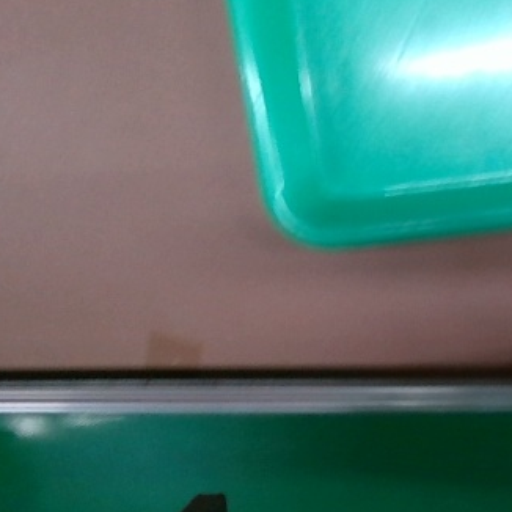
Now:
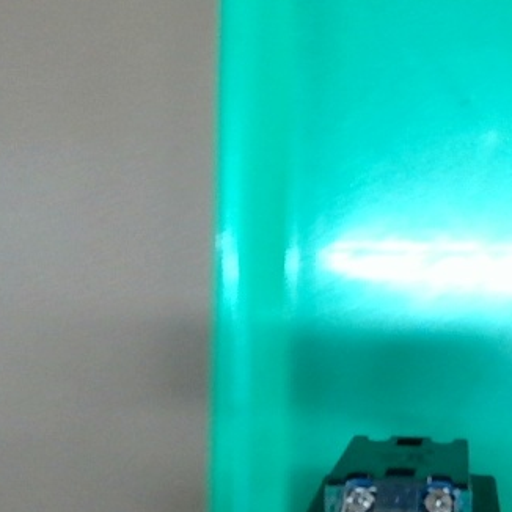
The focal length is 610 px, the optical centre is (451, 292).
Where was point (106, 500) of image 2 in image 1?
[163, 118]
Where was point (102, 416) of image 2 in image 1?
[144, 50]
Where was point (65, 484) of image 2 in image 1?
[130, 110]
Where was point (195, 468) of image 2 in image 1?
[224, 82]
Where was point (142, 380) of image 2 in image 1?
[167, 14]
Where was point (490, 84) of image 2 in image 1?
out of view
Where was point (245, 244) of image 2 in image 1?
out of view
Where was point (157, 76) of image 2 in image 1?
out of view
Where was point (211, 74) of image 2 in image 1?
out of view
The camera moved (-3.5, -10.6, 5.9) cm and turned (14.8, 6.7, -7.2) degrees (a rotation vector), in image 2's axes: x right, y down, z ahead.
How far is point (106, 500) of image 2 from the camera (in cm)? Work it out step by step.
Match in image 1: (163, 118)
Lens distortion: too large to triangulate
Estimated depth ~ 22.7 cm
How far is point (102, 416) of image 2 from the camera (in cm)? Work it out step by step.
Match in image 1: (144, 50)
Lens distortion: small
Without the rotation = (144, 50) rotated by (-14.8, -6.7, 7.2) degrees = (100, 170)
Shift in y = 170 - 416 = -246 px
Pixels from centre = 170 - 292 = -122 px
Depth = (focal length * move down - pixels from centre * move ahead) / shift = (610 * (-10.6) - (-122) * 5.9) / (-246) = (-6466 - (-719.8)) / (-246) = -5746.2 / (-246) = 23.4 cm
